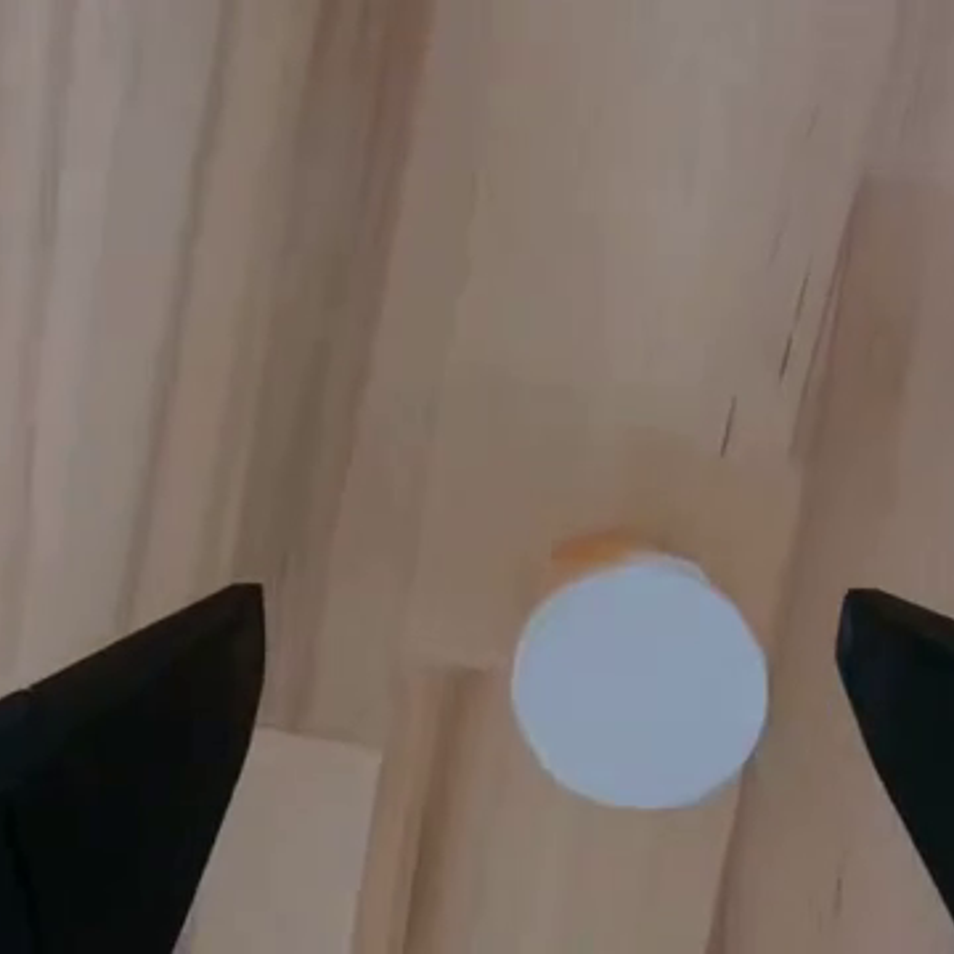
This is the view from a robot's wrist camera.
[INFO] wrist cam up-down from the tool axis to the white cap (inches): down by 1.1
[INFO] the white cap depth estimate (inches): 5.9
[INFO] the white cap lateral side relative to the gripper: right
